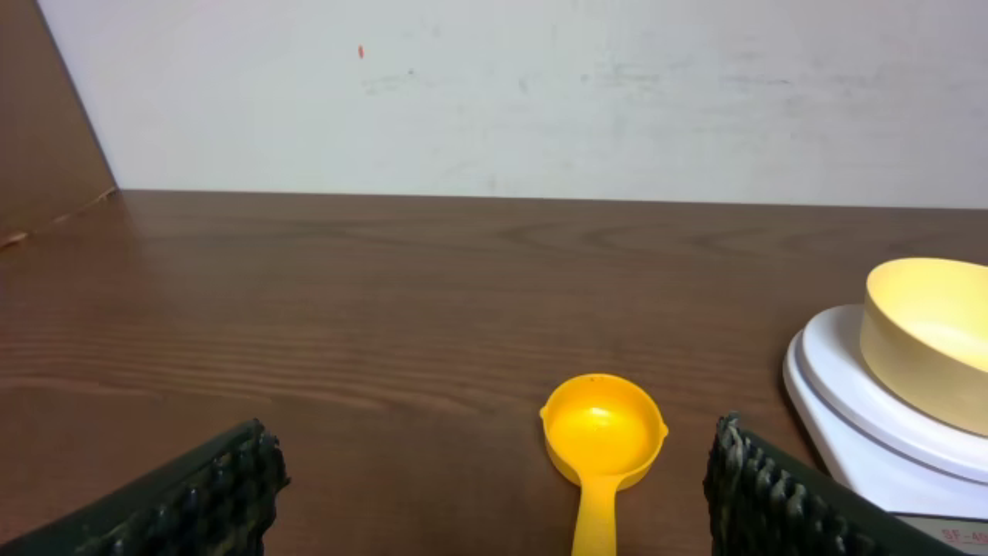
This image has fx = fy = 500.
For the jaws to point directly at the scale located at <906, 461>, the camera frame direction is down.
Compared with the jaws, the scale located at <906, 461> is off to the right.
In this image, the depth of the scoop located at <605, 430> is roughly 29.4 centimeters.
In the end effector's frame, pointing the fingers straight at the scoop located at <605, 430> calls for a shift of 6.4 centimeters to the right and 13.7 centimeters down.
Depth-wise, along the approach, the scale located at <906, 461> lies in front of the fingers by 12.0 centimeters.
